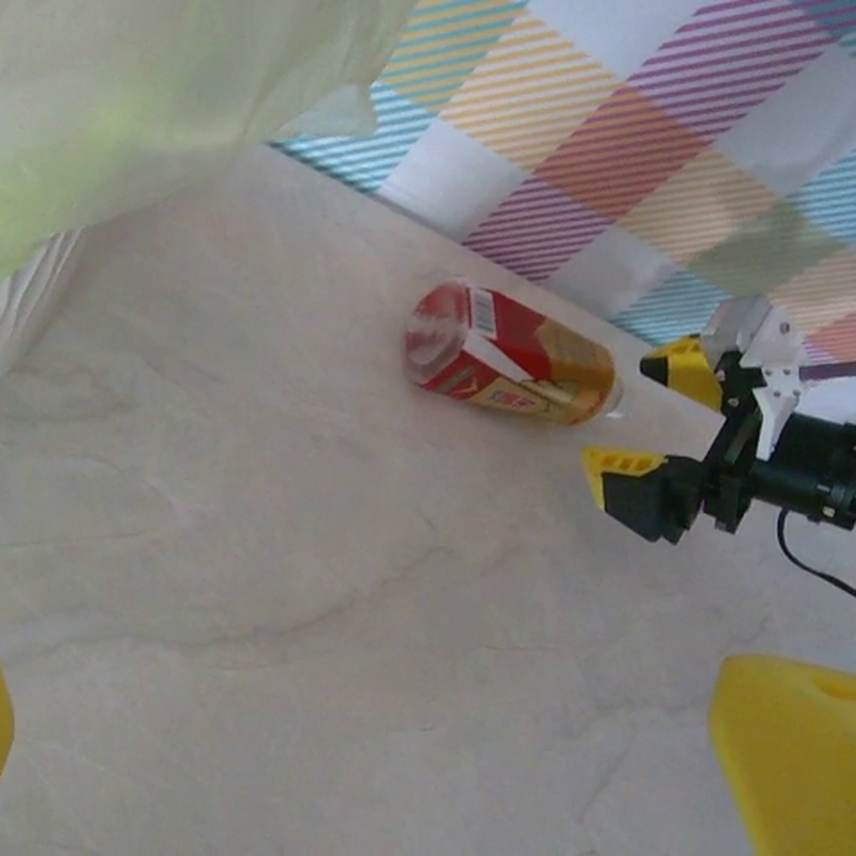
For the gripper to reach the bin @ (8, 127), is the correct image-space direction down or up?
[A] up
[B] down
A
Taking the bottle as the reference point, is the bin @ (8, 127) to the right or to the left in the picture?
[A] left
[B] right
A
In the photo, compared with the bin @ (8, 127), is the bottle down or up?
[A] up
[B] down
B
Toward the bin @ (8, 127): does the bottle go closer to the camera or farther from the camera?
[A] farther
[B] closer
B
